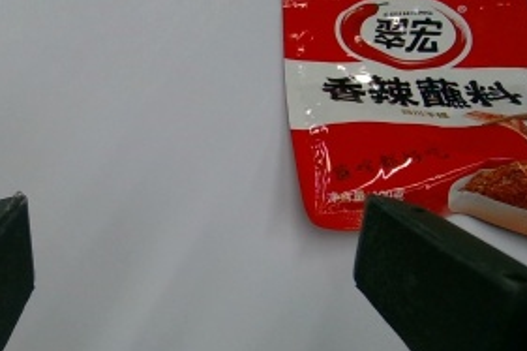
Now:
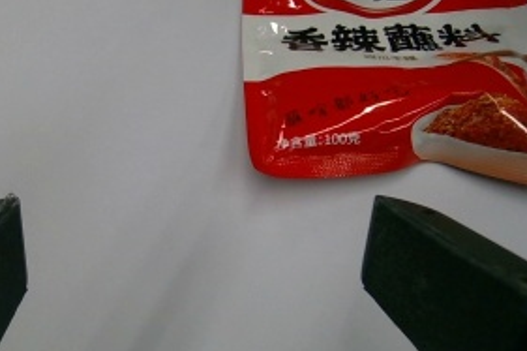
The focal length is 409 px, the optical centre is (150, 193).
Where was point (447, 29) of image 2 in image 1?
[473, 85]
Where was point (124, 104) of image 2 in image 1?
[177, 144]
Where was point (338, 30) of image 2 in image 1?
[374, 81]
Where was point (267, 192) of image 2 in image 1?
[315, 238]
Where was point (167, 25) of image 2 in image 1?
[213, 65]
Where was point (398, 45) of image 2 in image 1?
[430, 101]
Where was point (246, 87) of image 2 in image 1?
[294, 135]
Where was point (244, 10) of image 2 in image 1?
[286, 54]
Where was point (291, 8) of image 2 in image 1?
[330, 55]
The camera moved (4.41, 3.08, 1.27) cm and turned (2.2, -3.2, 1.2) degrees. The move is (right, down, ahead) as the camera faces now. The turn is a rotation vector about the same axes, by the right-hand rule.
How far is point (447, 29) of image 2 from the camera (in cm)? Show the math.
Same point in image 1: (473, 85)
Lens distortion: small
With the camera's turn undone = (473, 85) rotated by (-2.2, 3.2, -1.2) degrees = (506, 90)
Parallax in y = 90 - 29 = 61 px
Pixels from centre = 90 - 193 = -103 px
Depth = (focal length * move down - pixels from centre * move ahead) / parallax = (409 * 3.08 - (-103) * 1.27) / 61 = (1259.72 - (-130.81)) / 61 = 1390.53 / 61 = 22.8 cm
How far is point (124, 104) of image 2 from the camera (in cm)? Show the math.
Same point in image 1: (177, 144)
Lens distortion: small
With the camera's turn undone = (177, 144) rotated by (-2.2, 3.2, -1.2) degrees = (199, 159)
Parallax in x = 199 - 124 = 75 px
Pixels from centre = 199 - 150 = 49 px
Depth = (focal length * move right - pixels from centre * move ahead) / parallax = (409 * 4.41 - 49 * 1.27) / 75 = (1803.69 - 62.23) / 75 = 1741.46 / 75 = 23.2 cm
